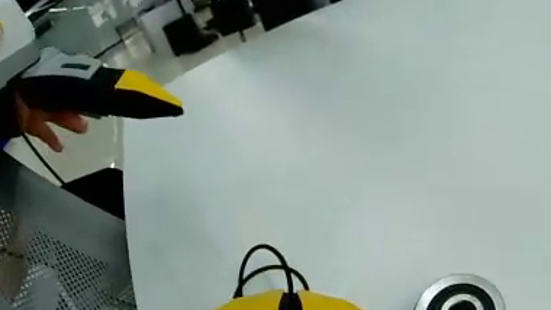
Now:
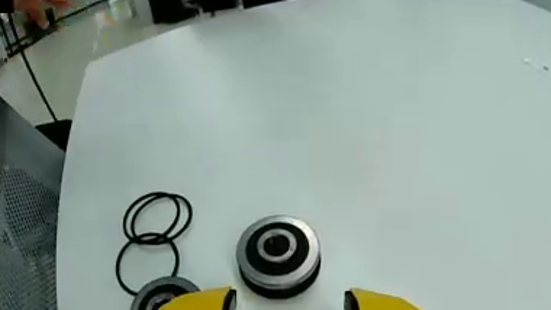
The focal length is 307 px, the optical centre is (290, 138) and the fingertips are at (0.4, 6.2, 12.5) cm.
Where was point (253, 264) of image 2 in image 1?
out of view
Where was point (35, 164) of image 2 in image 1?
[88, 239]
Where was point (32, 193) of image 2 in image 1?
[92, 275]
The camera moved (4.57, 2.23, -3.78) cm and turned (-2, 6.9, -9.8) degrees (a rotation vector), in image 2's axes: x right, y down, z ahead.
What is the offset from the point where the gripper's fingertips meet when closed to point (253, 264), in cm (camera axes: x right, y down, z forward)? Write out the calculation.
In image 1: out of view, so can't triangulate
Depth by eye ≈ 14.0 cm
Right of the camera ≈ -1.8 cm
Down from the camera ≈ 6.1 cm
From the fingertips = (right, down, depth) − fingertips = (-1.8, 6.1, 14.0) − (0.4, 6.2, 12.5) = (-2.2, -0.1, 1.5) cm
Between the fingers? maybe
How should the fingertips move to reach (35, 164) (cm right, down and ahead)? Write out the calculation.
In image 1: (88, 239)
Lens distortion: too large to triangulate
Depth by eye ≈ 21.8 cm
Right of the camera ≈ -24.4 cm
Down from the camera ≈ 2.4 cm
From the fingertips = (right, down, depth) − fingertips = (-24.4, 2.4, 21.8) − (0.4, 6.2, 12.5) = (-24.8, -3.8, 9.3) cm
Between the fingers? no
